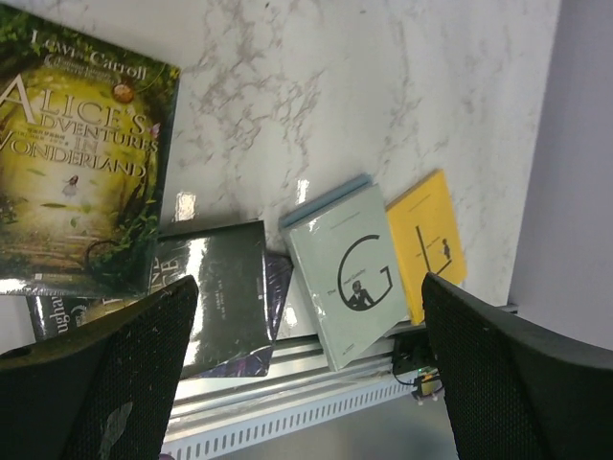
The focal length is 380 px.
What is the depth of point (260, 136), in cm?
42.8
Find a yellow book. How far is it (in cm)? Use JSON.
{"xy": [422, 219], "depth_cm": 58.8}
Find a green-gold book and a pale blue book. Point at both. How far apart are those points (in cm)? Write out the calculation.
Green-gold book: pixel (88, 104), depth ≈ 30.7 cm
Pale blue book: pixel (341, 246), depth ≈ 47.7 cm
Difference in the image plane ≈ 25.4 cm
Depth difference = 47.7 − 30.7 = 17.0 cm
Straight-line distance = √(difference in the image plane² + depth difference²) = √(25.4² + 17.0²) = 30.6 cm
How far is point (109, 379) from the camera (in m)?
0.084
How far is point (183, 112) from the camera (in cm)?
37.7
